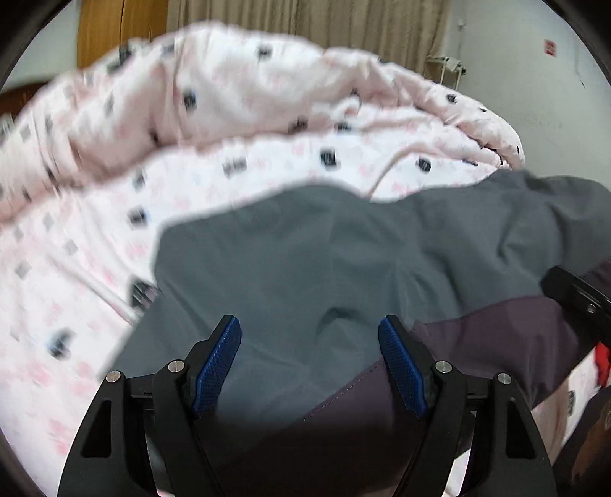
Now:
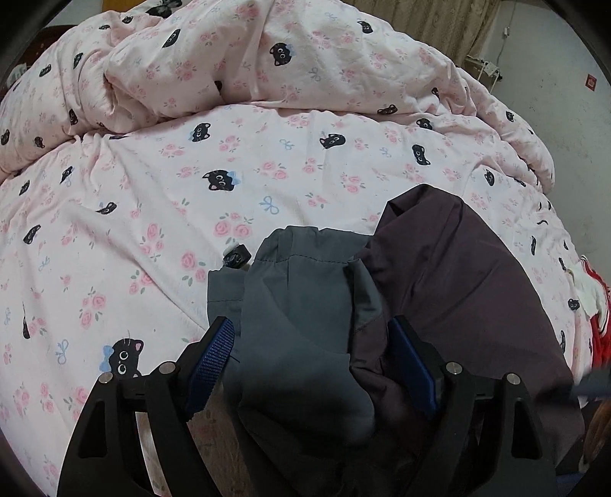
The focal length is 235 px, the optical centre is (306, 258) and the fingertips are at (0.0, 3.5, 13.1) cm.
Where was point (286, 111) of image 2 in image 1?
[204, 145]
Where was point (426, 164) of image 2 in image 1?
[335, 167]
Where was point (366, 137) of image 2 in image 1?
[269, 155]
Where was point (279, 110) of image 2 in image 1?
[197, 146]
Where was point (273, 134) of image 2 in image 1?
[188, 171]
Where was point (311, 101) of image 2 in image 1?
[222, 133]
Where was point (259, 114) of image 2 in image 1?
[180, 154]
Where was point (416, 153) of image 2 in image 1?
[325, 159]
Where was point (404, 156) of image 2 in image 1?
[309, 164]
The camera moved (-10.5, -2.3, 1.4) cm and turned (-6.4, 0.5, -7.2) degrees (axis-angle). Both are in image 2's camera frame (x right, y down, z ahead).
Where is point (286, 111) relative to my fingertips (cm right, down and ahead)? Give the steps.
In image 1: (204, 145)
Lens distortion: too large to triangulate
Depth by eye ≈ 26.1 cm
Right of the camera ≈ -2.5 cm
Down from the camera ≈ -19.1 cm
Offset = (right, down, depth) - fingertips = (-2.5, -19.1, 26.1) - (0.0, 3.5, 13.1) = (-2.5, -22.6, 13.0) cm
Between the fingers? no
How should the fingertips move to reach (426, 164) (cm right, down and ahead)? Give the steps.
In image 1: (335, 167)
Lens distortion: too large to triangulate
Depth by eye ≈ 25.9 cm
Right of the camera ≈ 15.6 cm
Down from the camera ≈ -12.2 cm
Offset = (right, down, depth) - fingertips = (15.6, -12.2, 25.9) - (0.0, 3.5, 13.1) = (15.6, -15.7, 12.8) cm
Between the fingers? no
